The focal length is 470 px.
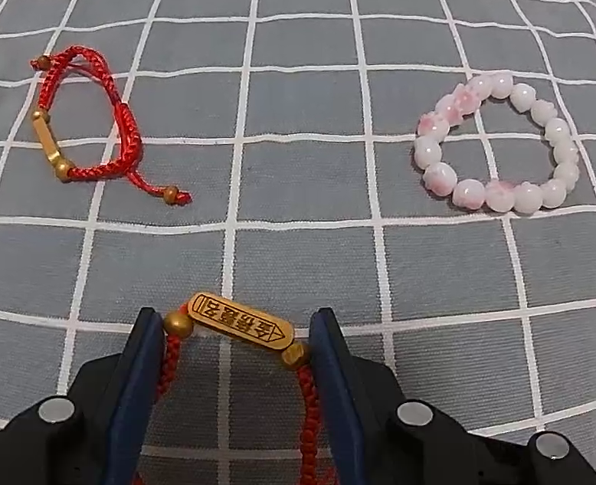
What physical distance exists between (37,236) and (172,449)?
8.8 centimetres

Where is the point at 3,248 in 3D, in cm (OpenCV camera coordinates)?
(-10.6, 0.4, 14.7)

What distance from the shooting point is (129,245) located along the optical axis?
0.494 feet

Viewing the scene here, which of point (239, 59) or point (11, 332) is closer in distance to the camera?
point (11, 332)

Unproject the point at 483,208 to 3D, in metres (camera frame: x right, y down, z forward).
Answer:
(0.068, -0.012, 0.163)

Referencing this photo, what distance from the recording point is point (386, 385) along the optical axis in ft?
0.294

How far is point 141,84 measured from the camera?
0.597 feet

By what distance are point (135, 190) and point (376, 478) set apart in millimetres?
128

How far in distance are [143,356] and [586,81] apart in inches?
9.10

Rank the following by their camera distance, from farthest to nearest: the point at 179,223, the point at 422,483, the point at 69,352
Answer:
the point at 179,223, the point at 69,352, the point at 422,483

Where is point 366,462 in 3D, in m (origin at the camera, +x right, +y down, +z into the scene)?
(0.012, 0.036, 0.072)

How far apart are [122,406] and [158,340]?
3.2cm

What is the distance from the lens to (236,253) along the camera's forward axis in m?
0.151

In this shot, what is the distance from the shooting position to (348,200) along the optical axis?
0.162 metres

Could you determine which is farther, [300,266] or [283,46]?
[283,46]

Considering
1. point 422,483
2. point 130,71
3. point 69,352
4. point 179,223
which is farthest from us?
point 130,71

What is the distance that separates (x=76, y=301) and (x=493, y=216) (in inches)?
5.78

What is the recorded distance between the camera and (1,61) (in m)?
0.188

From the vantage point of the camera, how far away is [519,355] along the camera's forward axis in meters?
0.140

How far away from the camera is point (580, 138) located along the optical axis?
0.589 ft

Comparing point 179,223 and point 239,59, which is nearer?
point 179,223

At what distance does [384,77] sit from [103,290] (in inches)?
5.46

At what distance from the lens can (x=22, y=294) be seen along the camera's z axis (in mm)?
140
